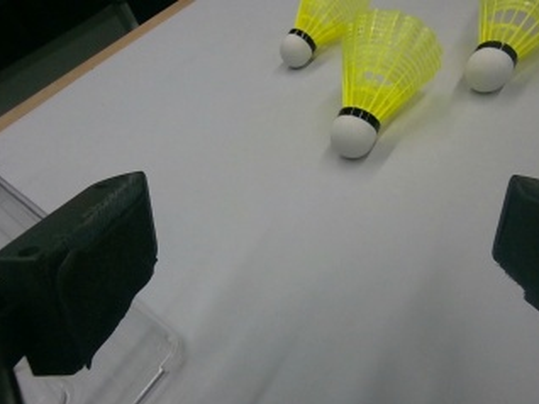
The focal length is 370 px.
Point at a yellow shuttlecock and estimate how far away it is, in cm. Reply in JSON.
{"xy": [392, 46], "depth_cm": 21.3}
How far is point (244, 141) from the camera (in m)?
0.264
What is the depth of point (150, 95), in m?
0.347
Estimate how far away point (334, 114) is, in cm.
26.1
